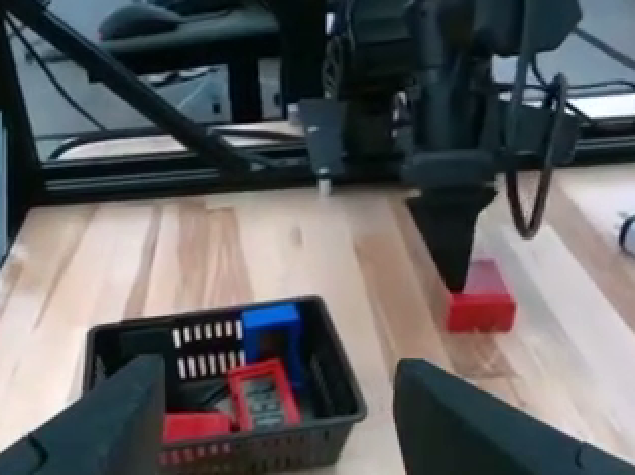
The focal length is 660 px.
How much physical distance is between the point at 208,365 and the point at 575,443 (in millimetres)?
375

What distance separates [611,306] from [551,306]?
42 mm

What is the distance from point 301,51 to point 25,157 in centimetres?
54.1

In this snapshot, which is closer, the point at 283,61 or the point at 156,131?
the point at 156,131

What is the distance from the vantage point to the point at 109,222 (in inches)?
24.90

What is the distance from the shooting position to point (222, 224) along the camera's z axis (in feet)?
2.052

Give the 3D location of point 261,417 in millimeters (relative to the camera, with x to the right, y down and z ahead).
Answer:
(-34, 105, 377)

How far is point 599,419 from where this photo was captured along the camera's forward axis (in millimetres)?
420

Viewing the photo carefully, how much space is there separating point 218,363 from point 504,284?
0.216m

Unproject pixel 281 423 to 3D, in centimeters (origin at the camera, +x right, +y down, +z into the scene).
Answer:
(-2.0, 10.0, 34.7)

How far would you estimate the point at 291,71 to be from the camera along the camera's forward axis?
3.502 feet

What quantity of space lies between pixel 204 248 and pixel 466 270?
234 millimetres

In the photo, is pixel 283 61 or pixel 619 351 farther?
pixel 283 61

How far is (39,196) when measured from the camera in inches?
25.83

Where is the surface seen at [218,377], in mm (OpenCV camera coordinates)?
(-67, 94, 431)

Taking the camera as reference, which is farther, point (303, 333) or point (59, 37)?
point (59, 37)

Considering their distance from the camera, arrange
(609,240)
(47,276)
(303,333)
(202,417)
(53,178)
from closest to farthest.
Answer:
(202,417), (303,333), (47,276), (609,240), (53,178)

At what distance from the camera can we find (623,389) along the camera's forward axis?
0.442 metres

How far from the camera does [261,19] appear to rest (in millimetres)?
1028

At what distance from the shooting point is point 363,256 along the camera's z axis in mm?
576

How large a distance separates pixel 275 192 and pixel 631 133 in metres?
0.384

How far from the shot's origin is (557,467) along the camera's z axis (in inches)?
2.80

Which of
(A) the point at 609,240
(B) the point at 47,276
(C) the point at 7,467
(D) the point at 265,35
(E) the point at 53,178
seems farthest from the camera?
(D) the point at 265,35
